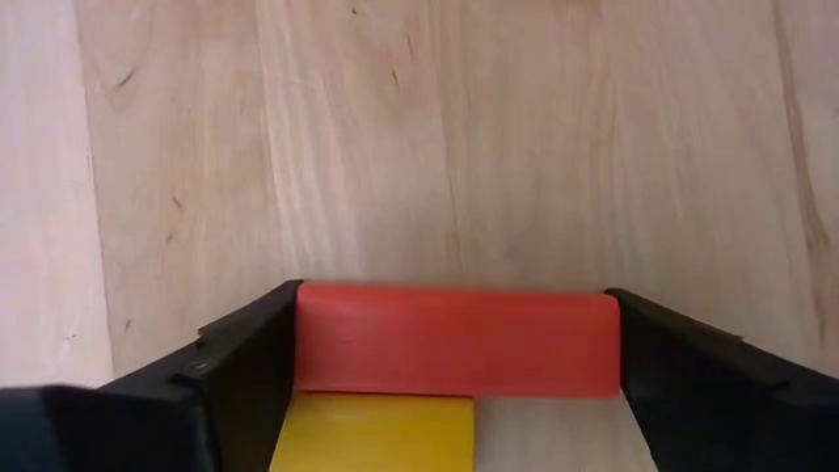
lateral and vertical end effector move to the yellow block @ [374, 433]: left by 2.1 cm / down by 1.7 cm
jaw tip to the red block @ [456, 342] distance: 1.5 cm
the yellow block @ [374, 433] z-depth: 9.3 cm
